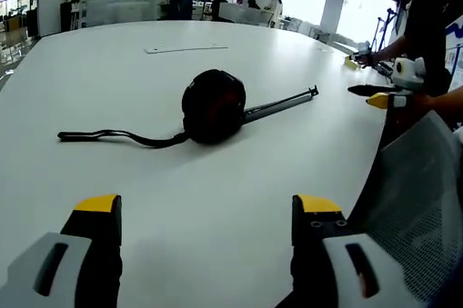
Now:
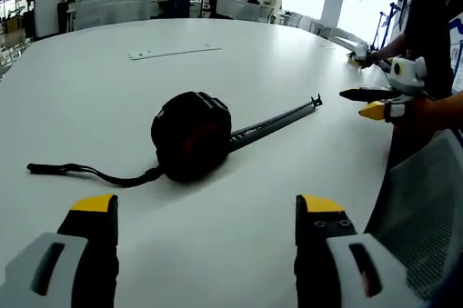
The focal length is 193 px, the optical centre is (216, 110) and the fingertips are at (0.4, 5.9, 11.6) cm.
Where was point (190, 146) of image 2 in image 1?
[214, 113]
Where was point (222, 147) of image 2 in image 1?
[238, 117]
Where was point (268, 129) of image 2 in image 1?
[272, 110]
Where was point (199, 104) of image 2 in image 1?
[223, 77]
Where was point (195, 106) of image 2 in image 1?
[220, 79]
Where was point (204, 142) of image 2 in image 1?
[225, 110]
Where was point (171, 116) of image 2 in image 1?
[200, 87]
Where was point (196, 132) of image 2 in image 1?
[221, 99]
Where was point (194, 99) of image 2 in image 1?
[218, 74]
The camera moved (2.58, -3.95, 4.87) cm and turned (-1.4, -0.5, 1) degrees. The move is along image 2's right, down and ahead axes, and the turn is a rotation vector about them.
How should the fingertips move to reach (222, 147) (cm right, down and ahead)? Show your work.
Match in image 1: (238, 117)
Lens distortion: small
Corrected for the turn = (238, 117) rotated by (1.4, 0.5, -1) degrees = (240, 112)
Disparity in y = 112 − 147 = -35 px
Pixels from centre = 112 − 110 = 2 px
Depth = (focal length × move down − pixels from centre × move ahead) ÷ disparity = (193 × (-3.95) − 2 × 4.87) ÷ (-35) = (-762.35 − 9.74) ÷ (-35) = -772.09 ÷ (-35) = 22.1 cm
Right of the camera ≈ 0.7 cm
Down from the camera ≈ 4.4 cm
From the fingertips = (right, down, depth) − fingertips = (0.7, 4.4, 22.1) − (0.4, 5.9, 11.6) = (0.3, -1.5, 10.5) cm
Is that point where the fingertips would close? no
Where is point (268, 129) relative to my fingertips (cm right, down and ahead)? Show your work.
Match in image 1: (272, 110)
Lens distortion: small
Corrected for the turn = (272, 110) rotated by (1.4, 0.5, -1) degrees = (274, 104)
Disparity in y = 104 − 129 = -25 px
Pixels from centre = 104 − 110 = -6 px
Depth = (focal length × move down − pixels from centre × move ahead) ÷ disparity = (193 × (-3.95) − (-6) × 4.87) ÷ (-25) = (-762.35 − (-29.22)) ÷ (-25) = -733.13 ÷ (-25) = 29.3 cm
Right of the camera ≈ 8.2 cm
Down from the camera ≈ 3.0 cm
From the fingertips = (right, down, depth) − fingertips = (8.2, 3.0, 29.3) − (0.4, 5.9, 11.6) = (7.8, -2.9, 17.7) cm
Is that point where the fingertips would close? no
